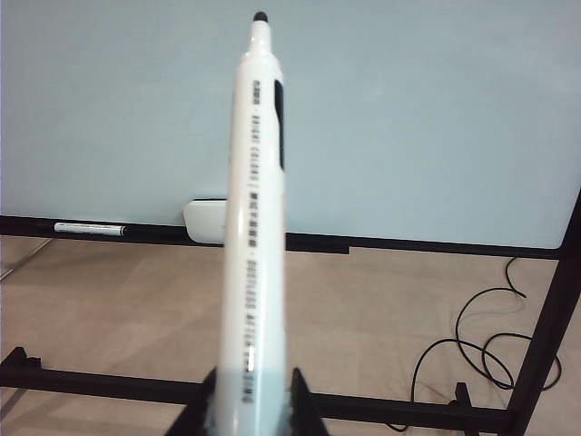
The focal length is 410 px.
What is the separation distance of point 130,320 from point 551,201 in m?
1.331

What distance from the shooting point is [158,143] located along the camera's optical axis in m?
0.545

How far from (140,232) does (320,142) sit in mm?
295

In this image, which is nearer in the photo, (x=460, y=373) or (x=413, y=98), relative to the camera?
(x=413, y=98)

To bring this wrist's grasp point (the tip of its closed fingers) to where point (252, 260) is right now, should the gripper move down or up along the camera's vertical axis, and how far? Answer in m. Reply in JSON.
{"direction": "up", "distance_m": 0.028}

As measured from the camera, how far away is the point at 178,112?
1.705 ft

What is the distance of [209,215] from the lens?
55.7 centimetres

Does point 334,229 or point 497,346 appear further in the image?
point 497,346

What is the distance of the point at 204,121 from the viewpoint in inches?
20.52

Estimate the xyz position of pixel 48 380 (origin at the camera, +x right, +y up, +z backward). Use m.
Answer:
(-0.480, -0.317, -0.803)

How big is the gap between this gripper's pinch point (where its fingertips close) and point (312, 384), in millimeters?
1166

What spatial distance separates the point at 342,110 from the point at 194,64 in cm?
18.3

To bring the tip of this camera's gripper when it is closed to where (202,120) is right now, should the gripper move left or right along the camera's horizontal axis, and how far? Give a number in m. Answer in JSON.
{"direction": "left", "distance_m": 0.108}

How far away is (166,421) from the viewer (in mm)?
1088

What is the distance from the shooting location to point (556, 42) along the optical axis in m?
0.431

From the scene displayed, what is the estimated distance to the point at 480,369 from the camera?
120.7cm

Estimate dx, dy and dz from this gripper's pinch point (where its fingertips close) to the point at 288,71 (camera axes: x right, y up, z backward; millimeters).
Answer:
(0, 205, -383)

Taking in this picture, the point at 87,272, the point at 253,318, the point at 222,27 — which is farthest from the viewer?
the point at 87,272

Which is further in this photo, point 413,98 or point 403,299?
point 403,299

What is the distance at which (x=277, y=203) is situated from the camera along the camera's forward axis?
97 millimetres

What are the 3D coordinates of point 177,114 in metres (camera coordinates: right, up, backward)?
(-0.149, 0.128, -0.522)

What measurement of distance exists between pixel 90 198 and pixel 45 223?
0.087 metres

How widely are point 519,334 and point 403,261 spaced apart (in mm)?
500

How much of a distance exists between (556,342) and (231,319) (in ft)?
2.208

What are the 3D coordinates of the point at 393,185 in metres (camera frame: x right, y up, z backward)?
(0.126, 0.040, -0.531)

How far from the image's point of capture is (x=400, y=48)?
17.79 inches

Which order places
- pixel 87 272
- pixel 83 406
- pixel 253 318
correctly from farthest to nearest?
pixel 87 272
pixel 83 406
pixel 253 318
